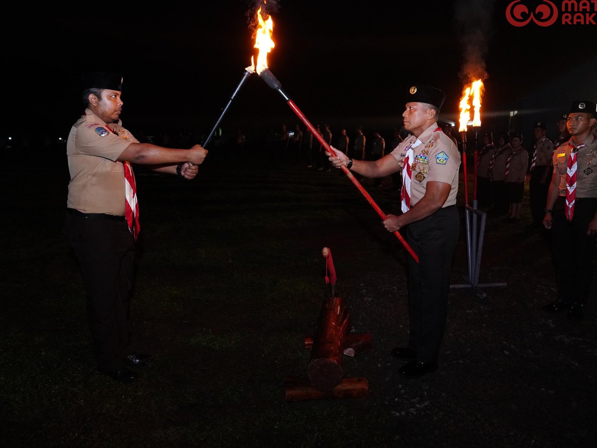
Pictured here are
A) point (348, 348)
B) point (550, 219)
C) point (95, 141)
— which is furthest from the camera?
point (550, 219)

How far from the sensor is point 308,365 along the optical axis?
4059 mm

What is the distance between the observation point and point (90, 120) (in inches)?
147

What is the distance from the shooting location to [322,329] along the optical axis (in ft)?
14.2

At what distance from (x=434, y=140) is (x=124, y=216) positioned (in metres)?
2.76

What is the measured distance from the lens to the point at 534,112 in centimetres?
3371

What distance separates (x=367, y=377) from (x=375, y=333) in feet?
3.16

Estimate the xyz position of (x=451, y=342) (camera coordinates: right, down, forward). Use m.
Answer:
(1.67, 1.30, 4.99)

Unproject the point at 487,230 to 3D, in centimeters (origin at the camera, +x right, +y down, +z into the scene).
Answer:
(439, 15, 1058)

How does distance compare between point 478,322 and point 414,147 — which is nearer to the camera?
point 414,147

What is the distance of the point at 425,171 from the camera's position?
392 centimetres

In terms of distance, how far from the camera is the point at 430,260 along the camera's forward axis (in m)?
4.06

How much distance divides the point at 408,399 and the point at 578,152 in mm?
3579

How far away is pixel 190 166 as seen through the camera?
4.21m

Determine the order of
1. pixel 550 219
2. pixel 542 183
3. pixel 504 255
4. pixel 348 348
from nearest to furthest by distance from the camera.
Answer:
pixel 348 348 → pixel 550 219 → pixel 504 255 → pixel 542 183

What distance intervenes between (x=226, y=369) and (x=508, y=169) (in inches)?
390

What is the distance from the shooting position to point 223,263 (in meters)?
7.99

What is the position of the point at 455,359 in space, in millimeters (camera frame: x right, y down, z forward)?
(1599, 1375, 4626)

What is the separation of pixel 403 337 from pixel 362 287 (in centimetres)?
166

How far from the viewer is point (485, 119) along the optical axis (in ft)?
129

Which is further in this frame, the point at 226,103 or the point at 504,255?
the point at 504,255

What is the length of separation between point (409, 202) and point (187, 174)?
6.80ft
